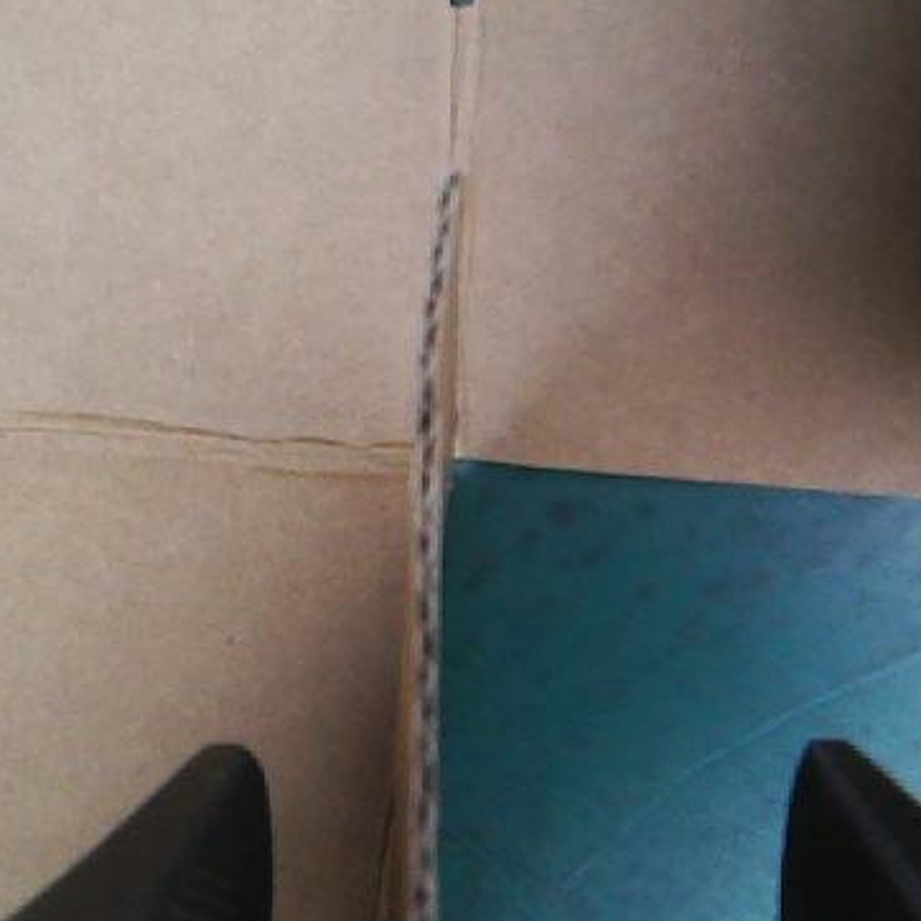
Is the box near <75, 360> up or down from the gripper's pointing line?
up
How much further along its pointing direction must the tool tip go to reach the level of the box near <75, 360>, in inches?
3.0
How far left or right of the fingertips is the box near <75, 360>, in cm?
left by 6.4
